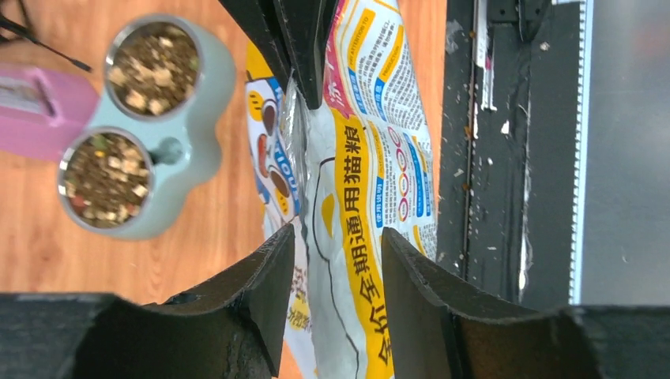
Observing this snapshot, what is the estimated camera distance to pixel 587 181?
1.303 ft

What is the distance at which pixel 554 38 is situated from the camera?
40.4cm

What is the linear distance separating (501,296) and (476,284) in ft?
0.106

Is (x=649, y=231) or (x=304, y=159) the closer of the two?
(x=304, y=159)

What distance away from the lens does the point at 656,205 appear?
38.7 cm

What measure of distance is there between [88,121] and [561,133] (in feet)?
1.968

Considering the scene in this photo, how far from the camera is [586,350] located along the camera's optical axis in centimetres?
3.3

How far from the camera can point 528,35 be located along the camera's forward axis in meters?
0.404

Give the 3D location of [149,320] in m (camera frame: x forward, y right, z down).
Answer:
(0.037, -0.021, 0.014)

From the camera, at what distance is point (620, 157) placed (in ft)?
1.289

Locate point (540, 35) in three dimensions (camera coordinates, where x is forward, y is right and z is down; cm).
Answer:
(40.6, 23.9, -19.0)

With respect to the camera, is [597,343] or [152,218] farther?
[152,218]

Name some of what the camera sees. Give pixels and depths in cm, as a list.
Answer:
- pale green double bowl (190, 150): 40.9 cm

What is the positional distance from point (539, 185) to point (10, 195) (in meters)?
0.731

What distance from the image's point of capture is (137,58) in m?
0.422

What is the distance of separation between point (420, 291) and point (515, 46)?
1.403 feet

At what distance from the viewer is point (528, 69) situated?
1.336 feet

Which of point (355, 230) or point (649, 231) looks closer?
point (355, 230)
